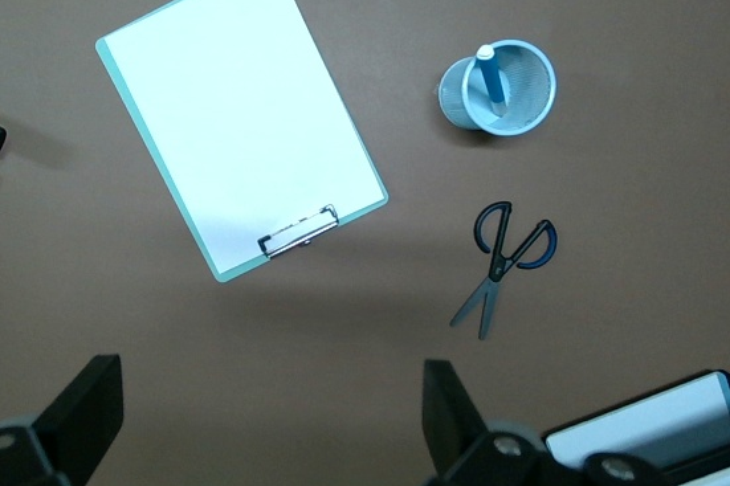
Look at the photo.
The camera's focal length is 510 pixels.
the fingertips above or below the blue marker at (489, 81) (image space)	below
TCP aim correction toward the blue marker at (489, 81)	19 cm right; 12 cm up
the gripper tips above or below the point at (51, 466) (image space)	above
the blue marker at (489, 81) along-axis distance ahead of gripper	35 cm
